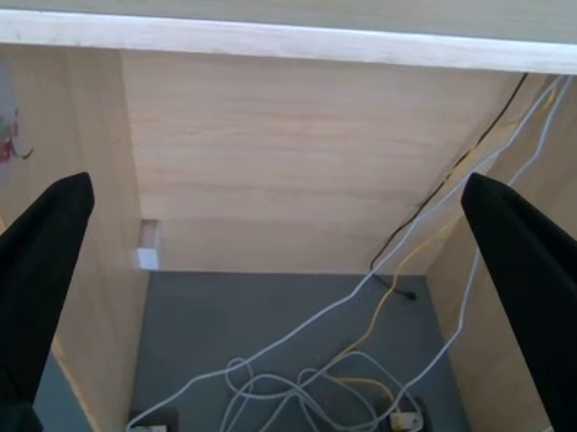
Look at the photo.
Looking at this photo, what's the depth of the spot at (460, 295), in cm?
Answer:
roughly 117.4 cm
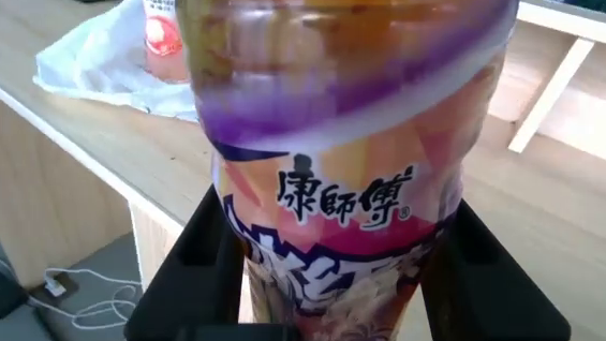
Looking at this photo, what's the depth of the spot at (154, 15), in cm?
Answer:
roughly 45.8 cm
